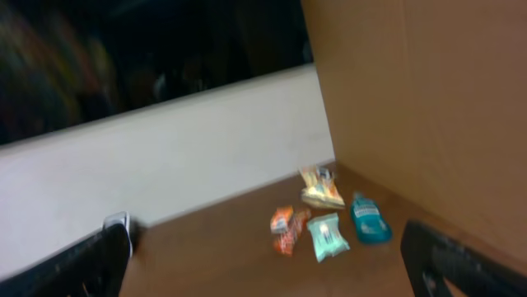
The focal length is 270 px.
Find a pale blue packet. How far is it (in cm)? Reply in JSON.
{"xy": [327, 235], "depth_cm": 63.4}
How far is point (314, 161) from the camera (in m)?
1.054
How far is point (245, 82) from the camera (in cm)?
93.4
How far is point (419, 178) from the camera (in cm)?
65.9
